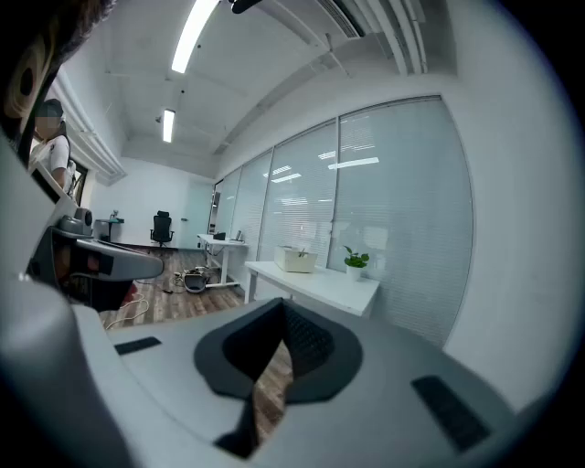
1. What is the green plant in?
The green plant is in a white pot.
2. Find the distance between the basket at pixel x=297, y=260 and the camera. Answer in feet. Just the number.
2.9
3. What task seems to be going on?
No clear task is visible; the gripper is just facing an office room with desks.
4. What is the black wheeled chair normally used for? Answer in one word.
Sitting
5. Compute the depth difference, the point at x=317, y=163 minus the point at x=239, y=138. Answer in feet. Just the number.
-5.7
